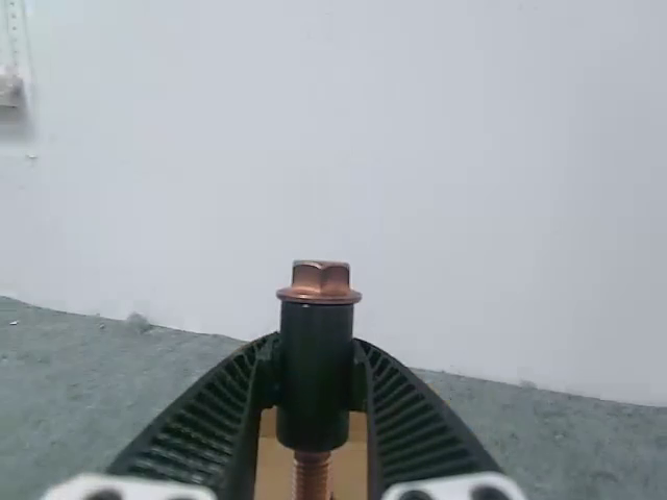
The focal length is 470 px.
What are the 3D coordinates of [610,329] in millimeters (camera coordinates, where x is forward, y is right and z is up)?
(395, 235, -70)

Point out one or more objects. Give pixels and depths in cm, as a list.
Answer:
- copper bolt [318,282]: 11.3 cm
- black sleeve [314,366]: 11.2 cm

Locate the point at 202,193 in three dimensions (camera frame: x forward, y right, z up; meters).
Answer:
(0.469, -0.124, 0.052)

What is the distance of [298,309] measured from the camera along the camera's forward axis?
0.112 metres

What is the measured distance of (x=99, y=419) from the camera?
36.8cm

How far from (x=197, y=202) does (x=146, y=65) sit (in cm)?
13.6

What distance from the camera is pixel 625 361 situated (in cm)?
39.7

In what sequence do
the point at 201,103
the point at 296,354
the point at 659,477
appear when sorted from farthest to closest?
the point at 201,103 → the point at 659,477 → the point at 296,354

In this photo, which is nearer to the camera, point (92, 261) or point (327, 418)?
point (327, 418)

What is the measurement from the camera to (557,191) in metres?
0.378

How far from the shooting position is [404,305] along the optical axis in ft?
1.456

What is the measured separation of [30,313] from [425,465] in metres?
0.623

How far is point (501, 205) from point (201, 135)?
0.922ft

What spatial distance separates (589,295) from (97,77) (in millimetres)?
493

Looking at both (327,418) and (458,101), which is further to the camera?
(458,101)

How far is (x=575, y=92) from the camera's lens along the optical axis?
1.161 feet

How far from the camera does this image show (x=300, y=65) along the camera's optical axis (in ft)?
1.344

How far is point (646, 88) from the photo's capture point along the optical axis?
339mm
